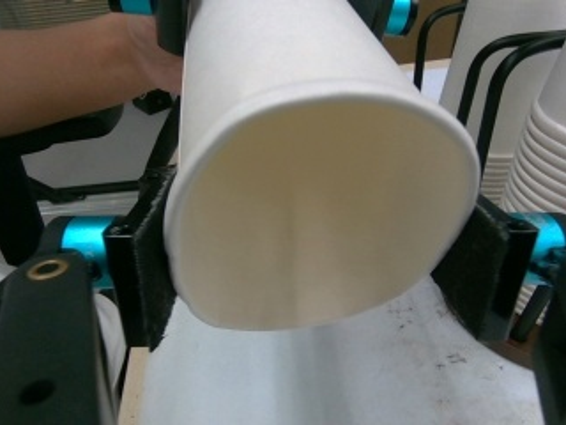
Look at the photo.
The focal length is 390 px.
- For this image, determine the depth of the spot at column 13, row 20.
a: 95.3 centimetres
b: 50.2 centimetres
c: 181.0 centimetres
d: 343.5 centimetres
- c
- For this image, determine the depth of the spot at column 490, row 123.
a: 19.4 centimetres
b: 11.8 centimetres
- a
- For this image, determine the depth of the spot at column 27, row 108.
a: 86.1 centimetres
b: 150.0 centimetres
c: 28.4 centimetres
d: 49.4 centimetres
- c
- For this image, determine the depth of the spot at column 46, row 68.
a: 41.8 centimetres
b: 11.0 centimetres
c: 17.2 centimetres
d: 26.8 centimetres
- d
